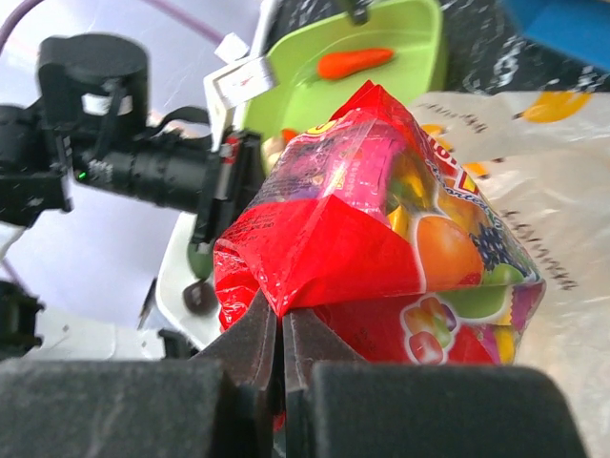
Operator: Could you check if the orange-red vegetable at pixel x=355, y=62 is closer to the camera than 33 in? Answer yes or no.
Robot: yes
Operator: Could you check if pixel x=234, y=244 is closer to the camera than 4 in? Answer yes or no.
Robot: no
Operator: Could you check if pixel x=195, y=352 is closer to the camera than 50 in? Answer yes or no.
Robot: yes
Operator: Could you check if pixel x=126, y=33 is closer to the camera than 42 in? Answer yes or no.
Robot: yes
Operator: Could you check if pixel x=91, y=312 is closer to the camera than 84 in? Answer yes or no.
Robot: yes
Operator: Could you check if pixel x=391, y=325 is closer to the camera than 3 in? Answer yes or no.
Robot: no
